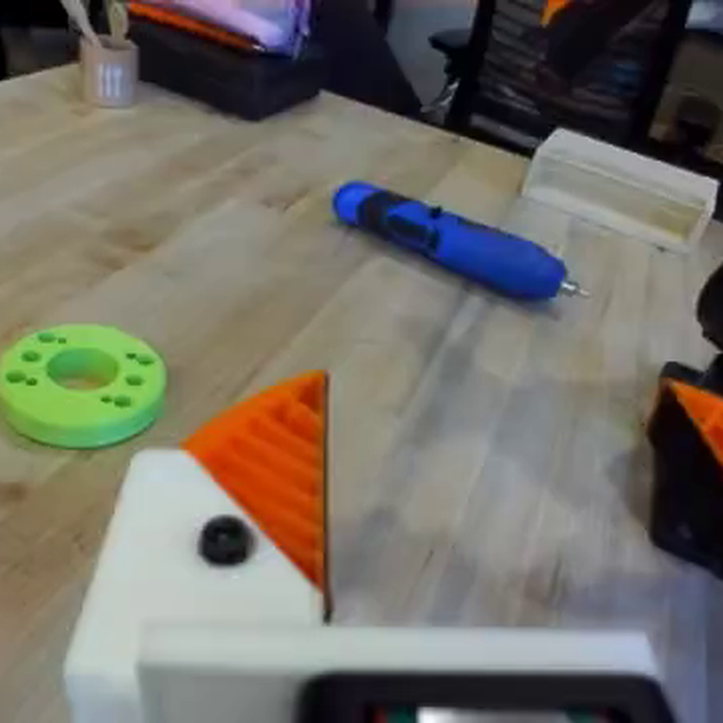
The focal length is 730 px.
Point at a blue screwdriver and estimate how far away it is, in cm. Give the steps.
Position in the image: (454, 239)
Endpoints: (337, 191), (579, 295)
Size in pixels = sqrt((579 - 337)^2 + (295 - 191)^2) = 263 px
Real size ≈ 22.9 cm
Distance from the camera = focal length * real size / size in pixels = 730 * 22.9 / 263 = 63.6 cm
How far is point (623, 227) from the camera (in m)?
0.780
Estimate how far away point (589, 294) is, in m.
0.648
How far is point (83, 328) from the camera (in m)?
0.438
